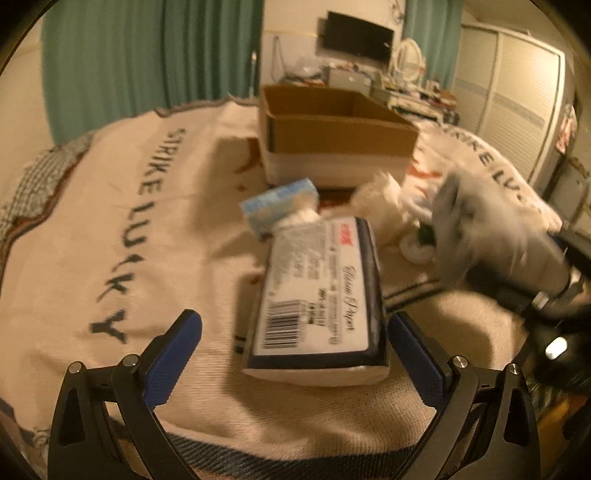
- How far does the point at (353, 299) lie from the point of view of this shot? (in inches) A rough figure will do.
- Around 5 in.
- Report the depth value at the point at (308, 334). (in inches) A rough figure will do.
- About 5 in from the camera.
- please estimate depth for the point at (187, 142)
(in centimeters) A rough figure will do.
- I'd say 38 cm.
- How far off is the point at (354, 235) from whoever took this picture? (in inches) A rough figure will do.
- Looks like 6 in.
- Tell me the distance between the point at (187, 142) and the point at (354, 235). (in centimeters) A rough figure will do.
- I get 39 cm.
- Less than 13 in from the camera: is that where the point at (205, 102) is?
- No
